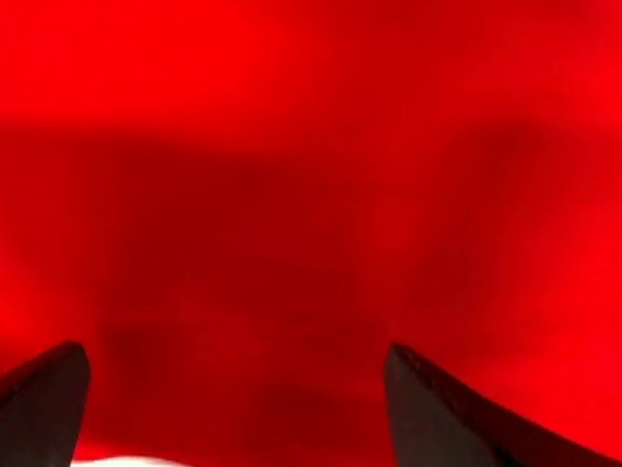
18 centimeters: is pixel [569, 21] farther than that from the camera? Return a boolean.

false

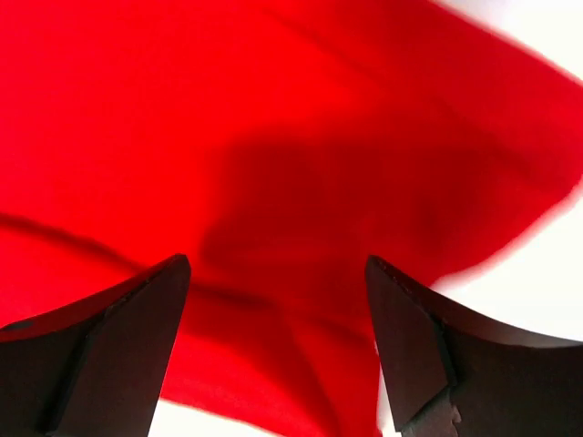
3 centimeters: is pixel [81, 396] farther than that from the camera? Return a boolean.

true

